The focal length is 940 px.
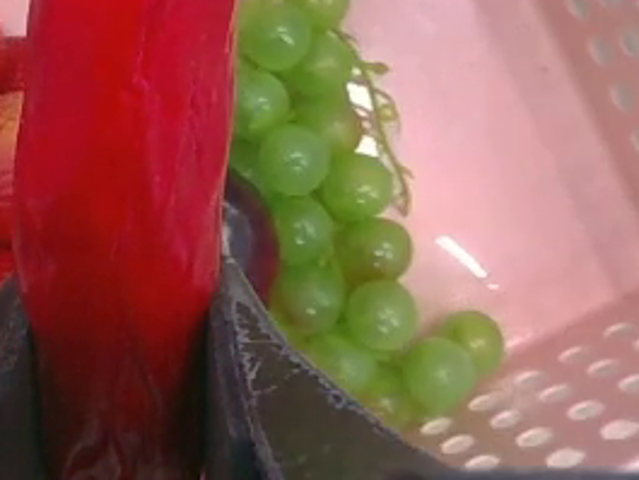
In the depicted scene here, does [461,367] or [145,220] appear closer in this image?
[145,220]

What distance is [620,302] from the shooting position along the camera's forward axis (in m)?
0.301

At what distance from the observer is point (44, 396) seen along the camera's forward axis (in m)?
0.091

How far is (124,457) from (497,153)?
0.659ft

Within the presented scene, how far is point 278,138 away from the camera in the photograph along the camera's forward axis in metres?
0.244

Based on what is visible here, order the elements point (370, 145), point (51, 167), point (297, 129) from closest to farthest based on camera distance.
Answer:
point (51, 167) → point (297, 129) → point (370, 145)

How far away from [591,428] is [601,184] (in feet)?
0.294

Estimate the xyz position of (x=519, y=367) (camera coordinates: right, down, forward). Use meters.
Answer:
(0.056, 0.036, 0.287)

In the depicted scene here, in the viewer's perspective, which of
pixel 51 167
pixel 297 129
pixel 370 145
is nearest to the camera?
pixel 51 167

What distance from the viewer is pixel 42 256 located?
0.346ft

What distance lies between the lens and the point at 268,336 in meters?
0.112

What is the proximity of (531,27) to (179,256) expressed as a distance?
21.3cm

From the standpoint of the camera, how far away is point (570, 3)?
277mm

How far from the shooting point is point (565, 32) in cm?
28.6

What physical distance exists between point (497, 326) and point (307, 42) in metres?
0.097

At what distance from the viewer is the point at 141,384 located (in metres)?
0.117

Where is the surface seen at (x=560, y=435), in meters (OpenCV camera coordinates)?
(0.057, 0.046, 0.244)

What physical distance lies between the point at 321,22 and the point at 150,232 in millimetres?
163

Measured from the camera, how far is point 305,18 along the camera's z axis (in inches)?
9.87

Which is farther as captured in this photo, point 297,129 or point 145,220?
point 297,129

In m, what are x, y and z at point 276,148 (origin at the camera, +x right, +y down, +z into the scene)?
(-0.012, -0.024, 0.243)

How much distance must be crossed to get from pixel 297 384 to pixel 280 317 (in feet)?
0.497

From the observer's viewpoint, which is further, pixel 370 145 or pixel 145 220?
pixel 370 145
